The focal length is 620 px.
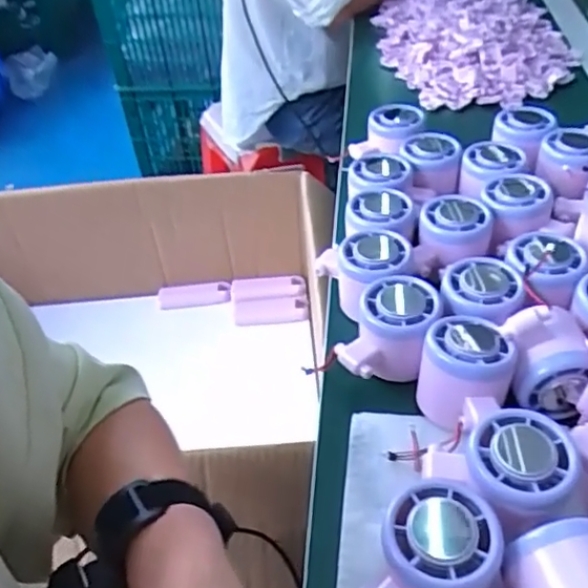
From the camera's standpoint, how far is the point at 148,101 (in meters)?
1.840

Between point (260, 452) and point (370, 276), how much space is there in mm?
174

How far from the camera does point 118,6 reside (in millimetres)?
1739

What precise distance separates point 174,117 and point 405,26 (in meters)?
1.094

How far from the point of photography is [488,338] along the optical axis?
39.7 cm

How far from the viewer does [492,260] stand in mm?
440

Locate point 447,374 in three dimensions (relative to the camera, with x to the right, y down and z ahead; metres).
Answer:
(0.092, 0.048, 0.373)

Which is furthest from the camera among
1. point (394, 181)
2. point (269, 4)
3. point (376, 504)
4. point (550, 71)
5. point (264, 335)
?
point (269, 4)

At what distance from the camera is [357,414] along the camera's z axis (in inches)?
16.23

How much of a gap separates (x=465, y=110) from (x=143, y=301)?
514mm

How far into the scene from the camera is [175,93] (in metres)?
1.745

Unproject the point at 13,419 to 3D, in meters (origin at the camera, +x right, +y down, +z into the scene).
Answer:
(-0.123, 0.055, 0.275)

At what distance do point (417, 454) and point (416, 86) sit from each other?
0.570 metres

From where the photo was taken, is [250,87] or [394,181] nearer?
[394,181]

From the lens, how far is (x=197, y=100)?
1.729m

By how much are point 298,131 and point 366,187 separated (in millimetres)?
731

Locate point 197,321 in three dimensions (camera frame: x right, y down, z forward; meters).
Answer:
(-0.139, 0.040, 0.902)

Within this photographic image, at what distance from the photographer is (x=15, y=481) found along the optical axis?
0.270 meters

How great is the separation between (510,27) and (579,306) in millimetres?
551

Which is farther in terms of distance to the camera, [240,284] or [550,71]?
[240,284]

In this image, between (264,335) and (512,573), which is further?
(264,335)

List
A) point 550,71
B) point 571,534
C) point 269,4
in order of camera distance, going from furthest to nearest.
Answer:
point 269,4 > point 550,71 > point 571,534

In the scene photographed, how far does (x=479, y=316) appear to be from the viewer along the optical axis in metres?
0.407
